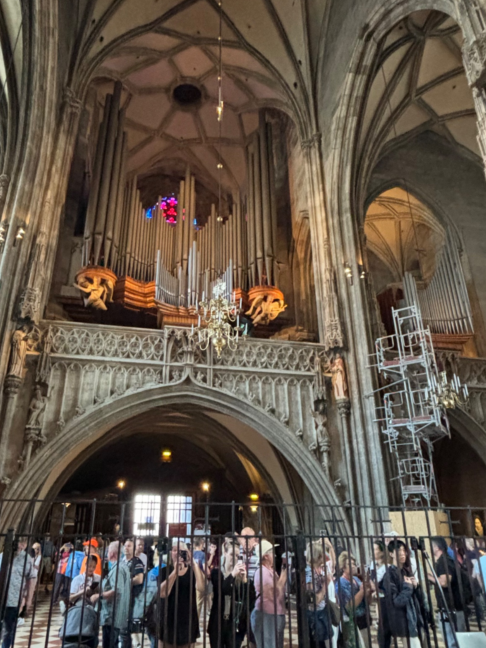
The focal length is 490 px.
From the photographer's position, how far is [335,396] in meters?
11.3

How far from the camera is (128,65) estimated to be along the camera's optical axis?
16077mm

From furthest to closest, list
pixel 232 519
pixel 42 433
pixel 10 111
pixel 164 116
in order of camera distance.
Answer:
pixel 164 116
pixel 10 111
pixel 42 433
pixel 232 519

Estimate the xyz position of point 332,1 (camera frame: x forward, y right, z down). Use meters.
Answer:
(14.97, 2.58, -9.38)

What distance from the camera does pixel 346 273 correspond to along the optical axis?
41.3ft

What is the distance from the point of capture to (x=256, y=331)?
1475cm

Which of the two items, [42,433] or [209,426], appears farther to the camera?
[209,426]

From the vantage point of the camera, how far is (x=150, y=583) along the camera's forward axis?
4.94 meters

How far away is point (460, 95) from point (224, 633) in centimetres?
1615

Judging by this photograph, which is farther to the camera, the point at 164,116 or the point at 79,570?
the point at 164,116

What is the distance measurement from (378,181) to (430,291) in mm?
3921

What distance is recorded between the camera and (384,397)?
11.0m

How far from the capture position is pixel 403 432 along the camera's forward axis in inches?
432

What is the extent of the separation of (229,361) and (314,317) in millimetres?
4084

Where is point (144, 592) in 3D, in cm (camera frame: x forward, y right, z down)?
(445, -94, 253)

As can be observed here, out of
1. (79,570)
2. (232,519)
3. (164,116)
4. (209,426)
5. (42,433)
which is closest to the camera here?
(232,519)

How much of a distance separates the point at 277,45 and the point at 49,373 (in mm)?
12326

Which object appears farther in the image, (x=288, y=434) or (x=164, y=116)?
(x=164, y=116)

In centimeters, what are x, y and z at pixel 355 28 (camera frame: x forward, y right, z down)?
(1326, 286, -761)

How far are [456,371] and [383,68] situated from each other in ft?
28.6

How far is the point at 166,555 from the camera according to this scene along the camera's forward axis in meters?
4.06

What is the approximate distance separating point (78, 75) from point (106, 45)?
61.9 inches

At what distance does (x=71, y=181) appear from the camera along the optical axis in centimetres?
1617
